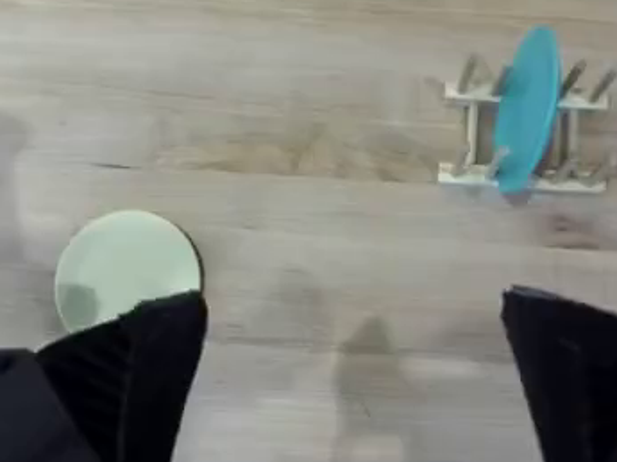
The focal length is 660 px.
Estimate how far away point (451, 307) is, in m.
0.503
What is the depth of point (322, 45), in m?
0.542
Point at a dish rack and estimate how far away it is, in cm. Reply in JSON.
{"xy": [474, 174], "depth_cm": 50.3}
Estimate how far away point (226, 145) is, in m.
0.532
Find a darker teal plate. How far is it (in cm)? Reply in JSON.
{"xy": [532, 104], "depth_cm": 43.9}
